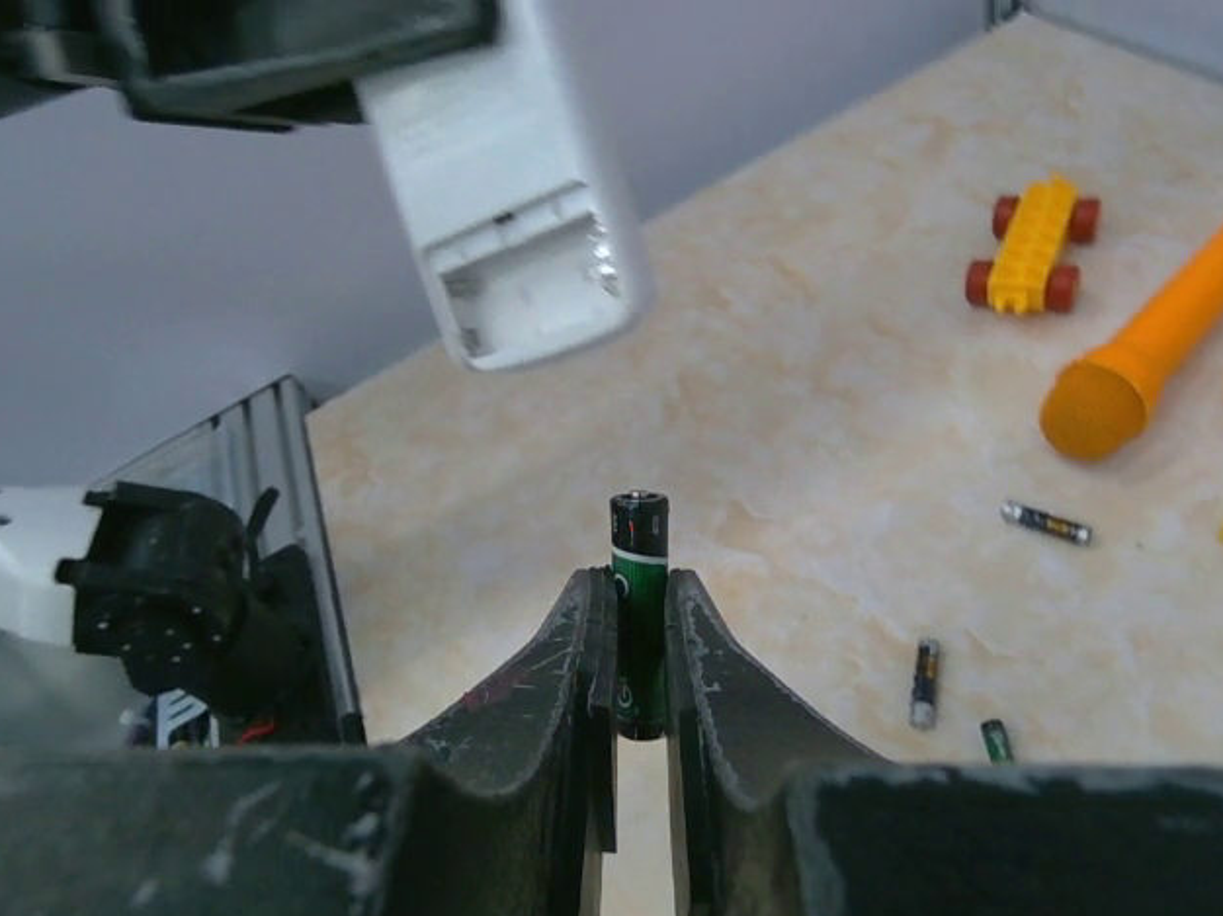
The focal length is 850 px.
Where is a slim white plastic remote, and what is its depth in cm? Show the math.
Position in the image: (506, 180)
Endpoints: (461, 52), (565, 353)
Span in the image = √((565 − 461)² + (353 − 52)²) = 318 px
Real span ≈ 6.7 cm
Distance from the camera = focal length × real span / span in the image = 850 × 6.7 / 318 = 17.9 cm
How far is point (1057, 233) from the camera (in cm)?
50.9
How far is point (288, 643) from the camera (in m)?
0.50
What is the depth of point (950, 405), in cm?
49.1
